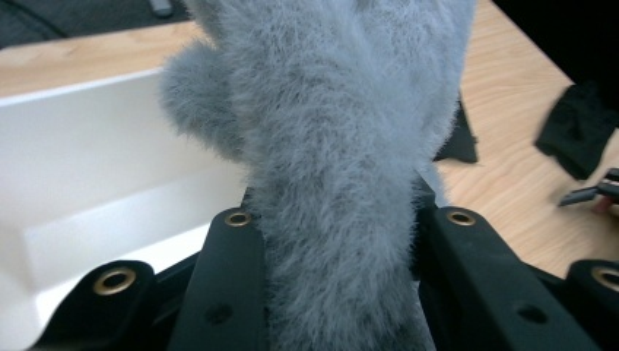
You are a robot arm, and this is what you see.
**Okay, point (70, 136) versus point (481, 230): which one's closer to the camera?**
point (481, 230)

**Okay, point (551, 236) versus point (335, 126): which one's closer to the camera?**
point (335, 126)

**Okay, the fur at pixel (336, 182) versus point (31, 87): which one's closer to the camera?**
fur at pixel (336, 182)

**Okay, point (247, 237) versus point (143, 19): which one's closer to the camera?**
point (247, 237)

